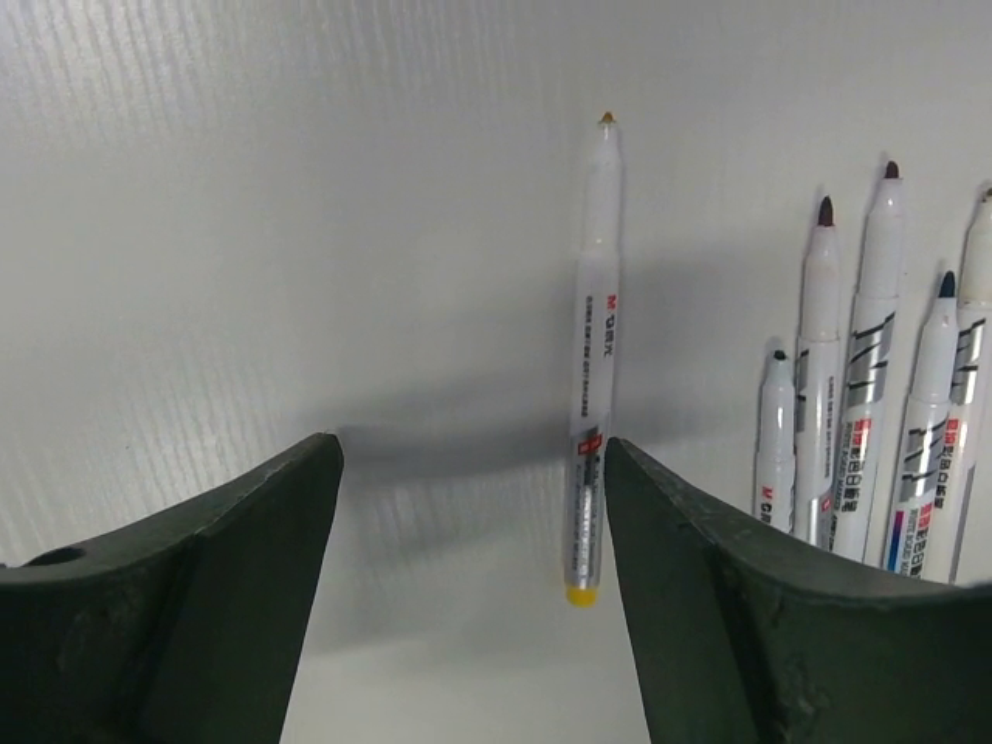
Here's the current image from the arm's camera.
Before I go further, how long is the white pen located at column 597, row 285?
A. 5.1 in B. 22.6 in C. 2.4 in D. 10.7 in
A
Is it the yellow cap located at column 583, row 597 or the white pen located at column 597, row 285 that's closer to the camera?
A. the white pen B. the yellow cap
A
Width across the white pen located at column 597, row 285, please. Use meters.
0.010 m
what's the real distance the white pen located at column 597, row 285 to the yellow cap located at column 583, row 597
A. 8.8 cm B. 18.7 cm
A
